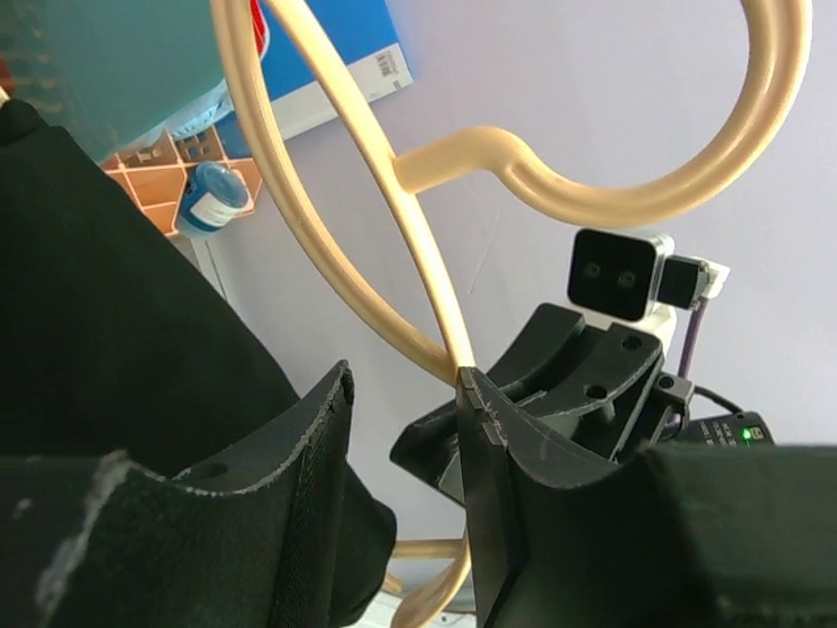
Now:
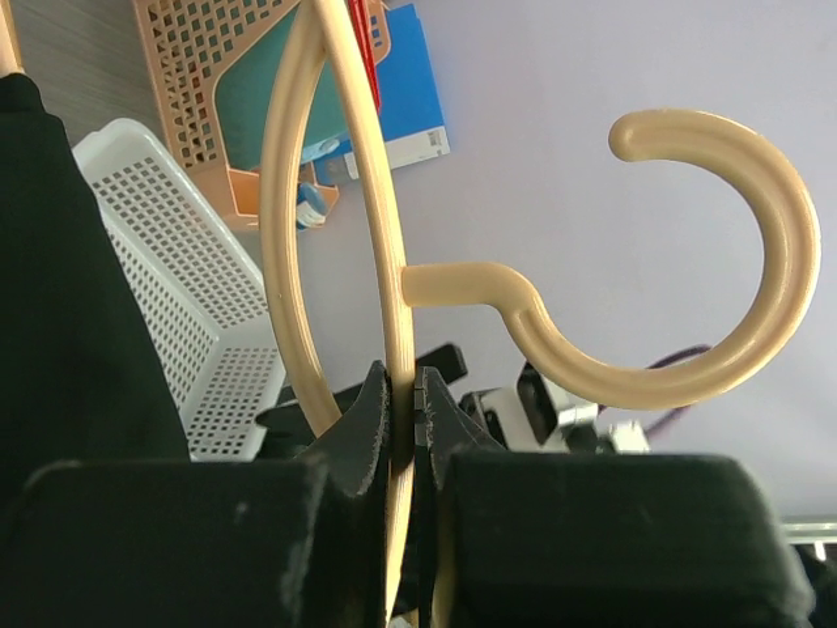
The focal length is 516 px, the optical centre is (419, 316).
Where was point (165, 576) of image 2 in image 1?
on the gripper
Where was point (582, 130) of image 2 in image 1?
[608, 20]
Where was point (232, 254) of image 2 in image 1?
hidden
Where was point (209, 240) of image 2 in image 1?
hidden
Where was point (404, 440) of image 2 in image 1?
on the gripper
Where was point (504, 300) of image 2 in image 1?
moved
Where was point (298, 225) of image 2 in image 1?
[207, 228]
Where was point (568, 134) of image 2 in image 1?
[586, 29]
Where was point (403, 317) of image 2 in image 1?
moved
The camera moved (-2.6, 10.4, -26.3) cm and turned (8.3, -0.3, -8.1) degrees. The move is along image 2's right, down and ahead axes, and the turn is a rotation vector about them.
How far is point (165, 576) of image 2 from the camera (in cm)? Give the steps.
In image 1: it moves with the camera, so can't triangulate
Depth: about 3.0 cm
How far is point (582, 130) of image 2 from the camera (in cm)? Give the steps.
In image 1: (608, 20)
Lens distortion: small
Without the rotation = (608, 20) rotated by (-8.3, 0.3, 8.1) degrees = (631, 139)
Disparity in x = 631 - 582 = 49 px
Pixels from centre = 631 - 419 = 212 px
Depth = (focal length * move right - pixels from centre * move ahead) / disparity = (516 * (-2.6) - 212 * (-26.3)) / 49 = (-1341.6 - (-5575.6)) / 49 = 4234 / 49 = 86.4 cm
